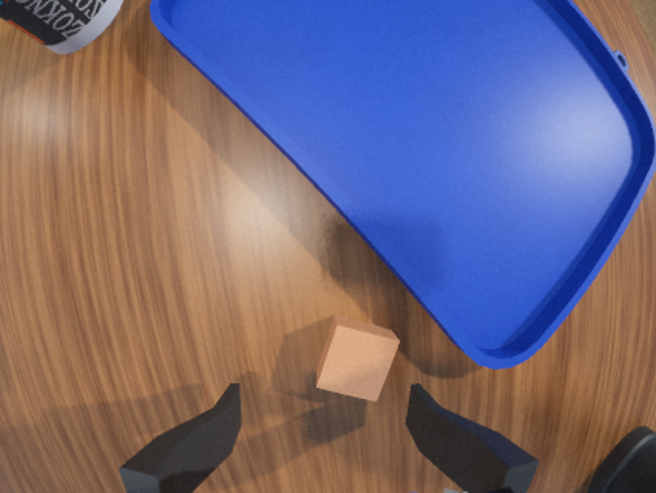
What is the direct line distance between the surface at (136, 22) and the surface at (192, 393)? about 0.222 meters
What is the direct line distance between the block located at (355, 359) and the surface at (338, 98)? about 0.121 meters
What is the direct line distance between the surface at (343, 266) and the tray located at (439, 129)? about 0.083 meters
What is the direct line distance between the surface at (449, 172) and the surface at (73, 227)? about 0.206 meters
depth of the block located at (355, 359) about 0.138 meters
